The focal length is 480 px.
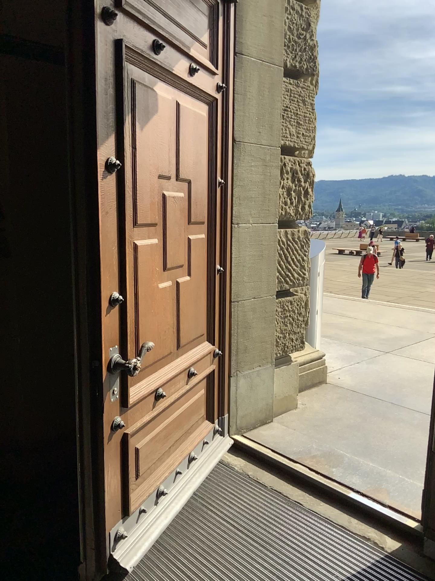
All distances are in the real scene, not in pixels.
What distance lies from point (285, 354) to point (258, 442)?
75 cm

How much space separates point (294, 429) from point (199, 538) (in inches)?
50.9

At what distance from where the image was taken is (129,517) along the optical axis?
6.95 feet

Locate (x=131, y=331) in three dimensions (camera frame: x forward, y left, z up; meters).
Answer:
(2.06, 0.36, -0.20)

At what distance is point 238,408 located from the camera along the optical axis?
335 centimetres

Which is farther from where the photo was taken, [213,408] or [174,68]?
[213,408]

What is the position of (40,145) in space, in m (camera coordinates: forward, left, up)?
(2.63, 0.96, 0.76)

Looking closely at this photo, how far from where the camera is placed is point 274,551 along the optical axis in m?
2.25

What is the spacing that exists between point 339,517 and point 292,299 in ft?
5.20

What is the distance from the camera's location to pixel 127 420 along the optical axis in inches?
80.0

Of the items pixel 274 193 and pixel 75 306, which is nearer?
pixel 75 306

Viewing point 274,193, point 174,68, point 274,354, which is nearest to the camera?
point 174,68

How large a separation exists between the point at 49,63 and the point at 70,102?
0.69 feet

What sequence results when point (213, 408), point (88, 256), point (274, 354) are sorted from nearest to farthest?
point (88, 256) < point (213, 408) < point (274, 354)

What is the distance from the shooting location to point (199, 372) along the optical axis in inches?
112

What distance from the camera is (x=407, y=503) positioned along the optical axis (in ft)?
8.10

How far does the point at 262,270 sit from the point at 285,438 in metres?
1.16

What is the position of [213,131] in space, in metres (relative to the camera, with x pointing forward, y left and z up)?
(2.75, 0.02, 0.87)

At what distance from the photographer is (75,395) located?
6.36 feet

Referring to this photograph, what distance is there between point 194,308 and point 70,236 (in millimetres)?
818

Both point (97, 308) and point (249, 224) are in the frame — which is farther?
point (249, 224)

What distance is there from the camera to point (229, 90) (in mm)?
2875

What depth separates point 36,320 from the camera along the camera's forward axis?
8.96 ft
